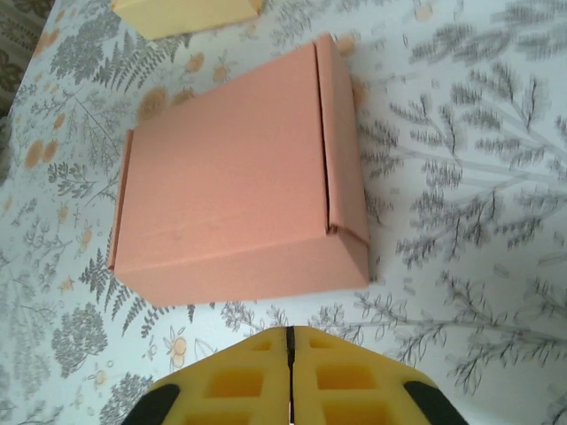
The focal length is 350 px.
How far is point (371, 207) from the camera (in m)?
0.18
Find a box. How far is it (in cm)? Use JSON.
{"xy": [241, 199], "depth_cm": 16.8}
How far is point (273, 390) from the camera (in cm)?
6.0
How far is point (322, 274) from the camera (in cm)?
16.2
